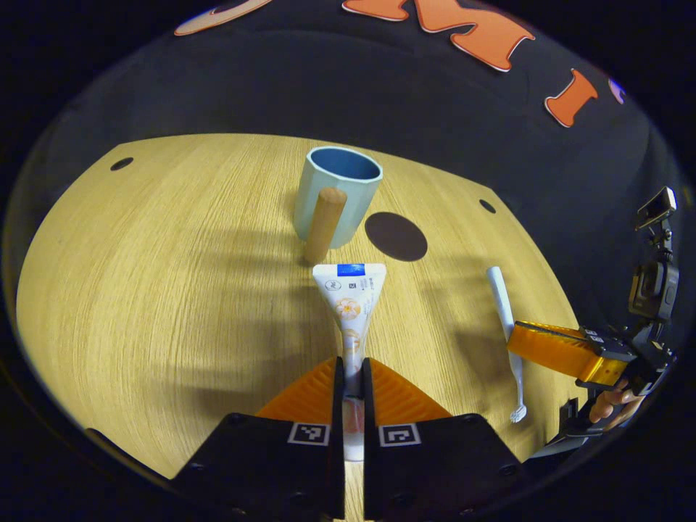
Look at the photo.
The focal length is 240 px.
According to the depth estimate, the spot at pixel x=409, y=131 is 45.2 cm from the camera.
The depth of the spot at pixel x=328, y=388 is 10.6 cm.
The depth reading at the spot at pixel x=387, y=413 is 8.2 cm.
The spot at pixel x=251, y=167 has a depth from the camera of 34.1 cm.
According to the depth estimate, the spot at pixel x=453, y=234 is 36.3 cm from the camera.
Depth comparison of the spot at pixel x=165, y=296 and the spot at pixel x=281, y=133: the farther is the spot at pixel x=281, y=133.
